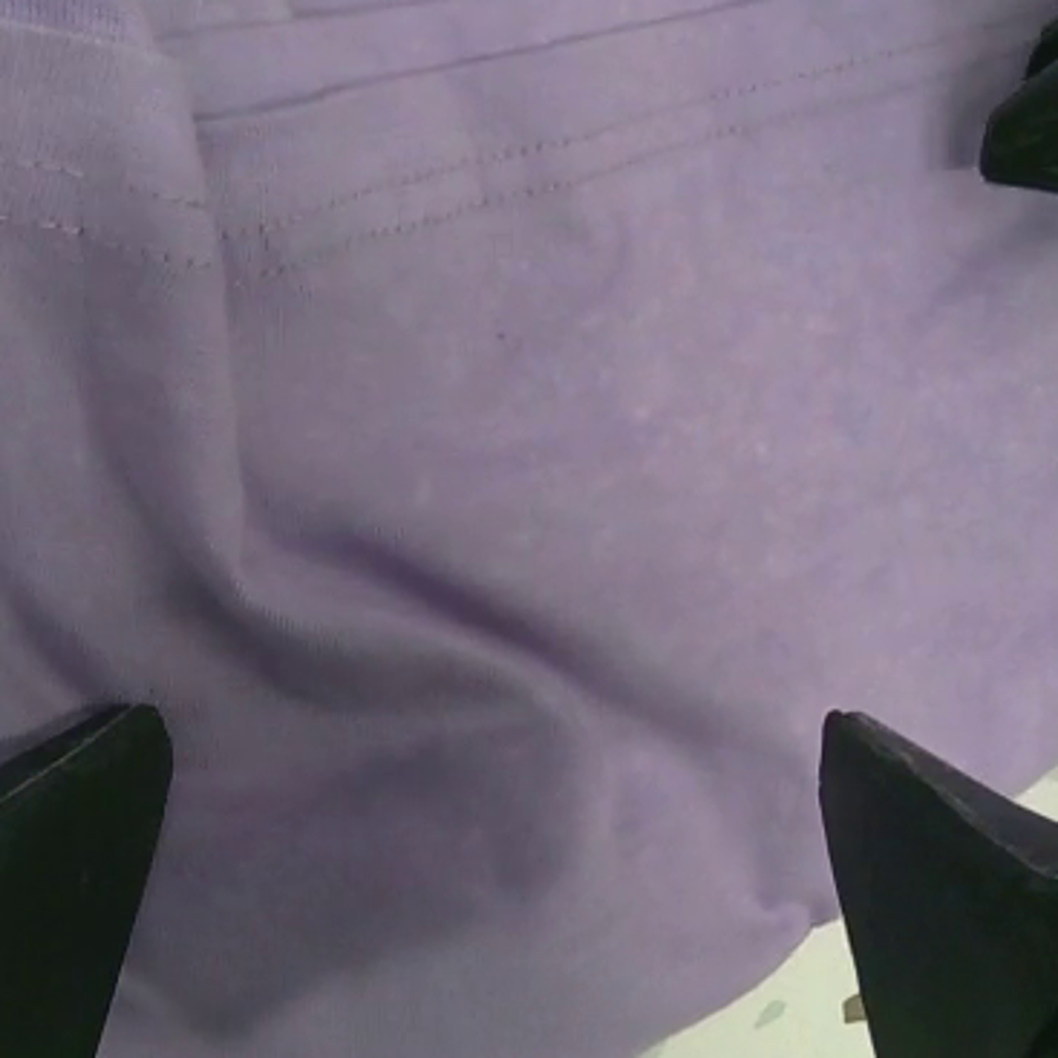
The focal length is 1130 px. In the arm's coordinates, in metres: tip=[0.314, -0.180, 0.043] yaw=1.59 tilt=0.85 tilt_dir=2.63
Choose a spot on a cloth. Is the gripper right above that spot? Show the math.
Cloth: pixel (439, 344)
Where the gripper would land: (427, 699)
Offset right in the image ≈ 0.005 m
Offset up in the image ≈ 0.052 m
Image right, in the arm's axes = (cos(yaw), sin(yaw)) = (cos(1.59), sin(1.59)) = (-0.019, 1.000)
Image up, in the arm's axes = (-sin(yaw), cos(yaw)) = (-1.000, -0.019)
Move = offset right × image right + offset up × image up = 0.005 × (-0.019, 1.000) + 0.052 × (-1.000, -0.019) = (-0.052, 0.004) m
New position = tip + move = (0.314, -0.180) + (-0.052, 0.004) = (0.262, -0.176) m
Distance to move = √((-0.052)² + 0.004²) = 0.052 m
Lined up (within 0.02 m)? 0.052 ≥ 0.02, so no
